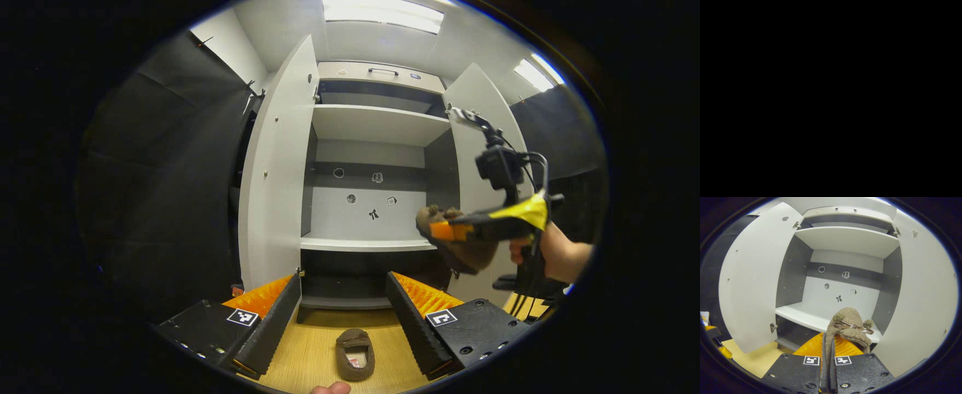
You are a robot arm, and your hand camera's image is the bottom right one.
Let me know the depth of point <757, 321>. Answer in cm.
24.3
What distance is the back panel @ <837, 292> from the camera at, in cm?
54.4
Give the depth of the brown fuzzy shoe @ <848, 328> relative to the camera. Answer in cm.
12.6
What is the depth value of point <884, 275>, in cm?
41.8
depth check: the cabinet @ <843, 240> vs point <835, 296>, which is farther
point <835, 296>
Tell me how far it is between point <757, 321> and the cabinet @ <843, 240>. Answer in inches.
23.0
